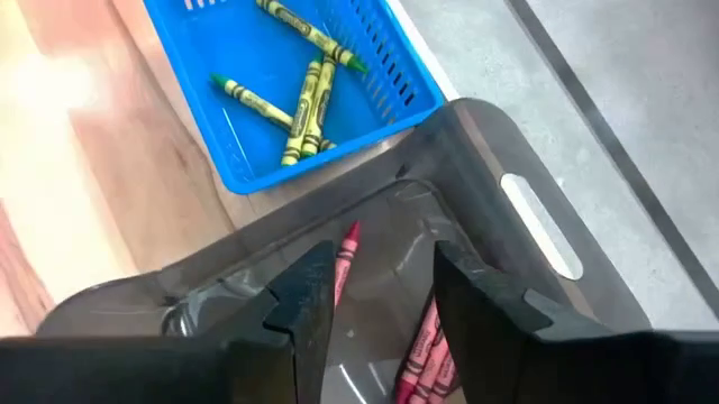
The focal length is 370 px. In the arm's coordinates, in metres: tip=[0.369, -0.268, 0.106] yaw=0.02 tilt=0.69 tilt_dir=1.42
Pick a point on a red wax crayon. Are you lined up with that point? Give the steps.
Red wax crayon: pixel (345, 254)
Going straight down, the gripper lands at: (349, 288)
Error right in the picture: about -0.004 m
Error up in the picture: about 0.018 m
Picture right, in the arm's axes = (cos(yaw), sin(yaw)) = (cos(0.02), sin(0.02)) = (1.000, 0.020)
Picture up, in the arm's axes = (-sin(yaw), cos(yaw)) = (-0.020, 1.000)
Move = error right * picture right + error up * picture up = -0.004 * (1.000, 0.020) + 0.018 * (-0.020, 1.000) = (-0.004, 0.018) m
Target = tip + move = (0.369, -0.268) + (-0.004, 0.018) = (0.365, -0.250) m
Distance to move = sqrt((-0.004)^2 + 0.018^2) = 0.018 m
Lined up (within 0.02 m)? 0.018 < 0.02, so yes
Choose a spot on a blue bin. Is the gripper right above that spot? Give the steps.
Blue bin: pixel (223, 37)
Going straight down, the gripper lands at: (349, 288)
Error right in the picture: about -0.085 m
Error up in the picture: about 0.153 m
Picture right, in the arm's axes = (cos(yaw), sin(yaw)) = (cos(0.02), sin(0.02)) = (1.000, 0.020)
Picture up, in the arm's axes = (-sin(yaw), cos(yaw)) = (-0.020, 1.000)
Move = error right * picture right + error up * picture up = -0.085 * (1.000, 0.020) + 0.153 * (-0.020, 1.000) = (-0.088, 0.151) m
Target = tip + move = (0.369, -0.268) + (-0.088, 0.151) = (0.281, -0.117) m
Distance to move = sqrt((-0.088)^2 + 0.151^2) = 0.175 m
Lined up (within 0.02 m)? 0.175 >= 0.02, so no
